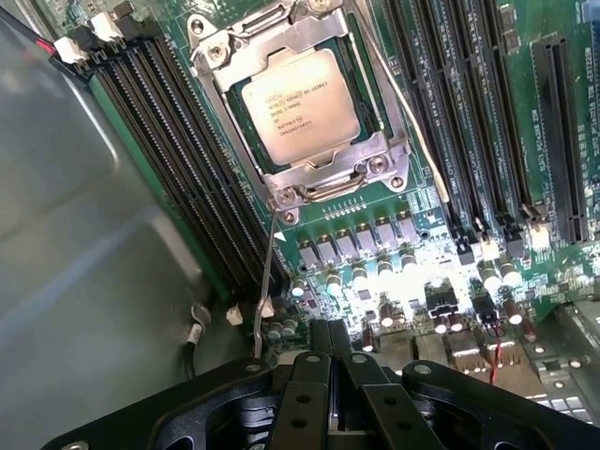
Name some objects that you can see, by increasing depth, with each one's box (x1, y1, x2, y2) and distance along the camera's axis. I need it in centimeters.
1. black RAM slot: [532, 36, 588, 243], 13.8 cm
2. white plastic connector: [91, 11, 123, 42], 14.3 cm
3. green computer motherboard: [32, 0, 600, 341], 14.9 cm
4. white plastic connector: [53, 37, 89, 64], 14.9 cm
5. metal CPU socket bracket: [188, 0, 411, 224], 15.3 cm
6. cylindrical capacitor: [500, 260, 522, 288], 18.2 cm
7. black PCIe slot: [98, 70, 241, 287], 18.4 cm
8. cylindrical capacitor: [478, 262, 502, 292], 18.5 cm
9. cylindrical capacitor: [502, 298, 523, 325], 19.2 cm
10. cylindrical capacitor: [352, 267, 368, 291], 19.5 cm
11. cylindrical capacitor: [448, 313, 463, 332], 19.7 cm
12. cylindrical capacitor: [433, 316, 447, 334], 19.7 cm
13. cylindrical capacitor: [326, 274, 342, 297], 20.0 cm
14. cylindrical capacitor: [292, 278, 306, 297], 20.5 cm
15. white plastic connector: [226, 305, 243, 326], 20.7 cm
16. cylindrical capacitor: [380, 303, 394, 327], 20.7 cm
17. cylindrical capacitor: [362, 327, 374, 352], 21.7 cm
18. cylindrical capacitor: [267, 322, 283, 341], 22.3 cm
19. cylindrical capacitor: [281, 319, 297, 337], 22.5 cm

